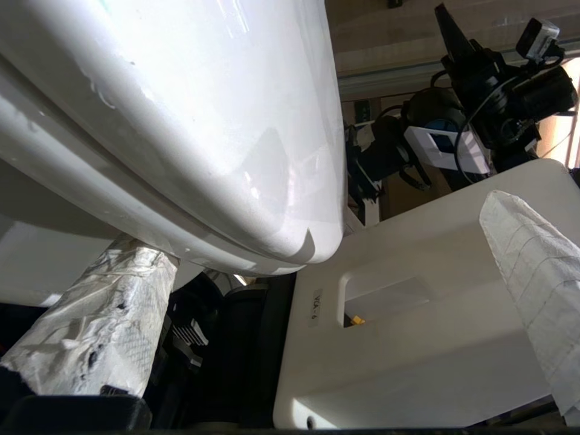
3D dist the point at (234,352) to the point at (454,125): 0.408 metres.
nearest pick (the point at (257,411), the point at (292,302)): The point at (257,411).
distance camera to the point at (359,45): 1.423 metres.
